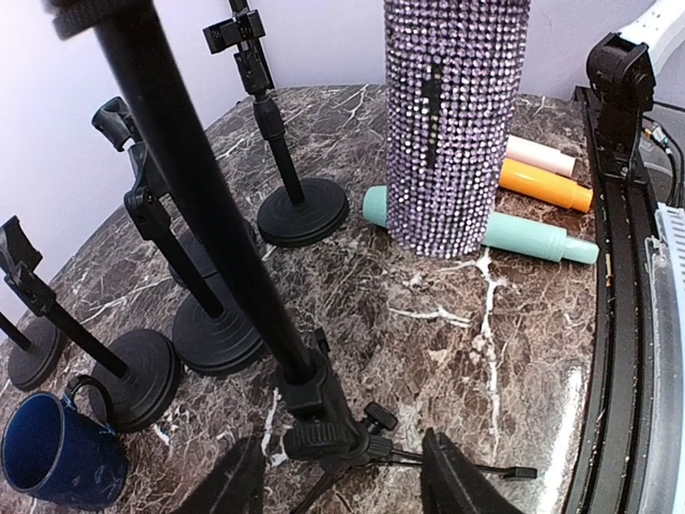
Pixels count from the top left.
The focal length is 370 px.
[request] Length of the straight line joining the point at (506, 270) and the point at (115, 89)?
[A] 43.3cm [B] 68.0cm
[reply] B
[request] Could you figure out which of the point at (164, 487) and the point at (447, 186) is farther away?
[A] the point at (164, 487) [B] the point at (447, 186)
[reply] A
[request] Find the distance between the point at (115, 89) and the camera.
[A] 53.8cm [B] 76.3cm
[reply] A
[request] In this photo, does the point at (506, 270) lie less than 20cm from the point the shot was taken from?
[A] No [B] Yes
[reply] A
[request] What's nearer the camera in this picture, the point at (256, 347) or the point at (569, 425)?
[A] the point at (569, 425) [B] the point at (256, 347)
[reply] A
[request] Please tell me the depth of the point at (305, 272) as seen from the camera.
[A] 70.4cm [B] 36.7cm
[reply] B
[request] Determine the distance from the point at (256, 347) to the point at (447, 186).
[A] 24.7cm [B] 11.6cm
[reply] A
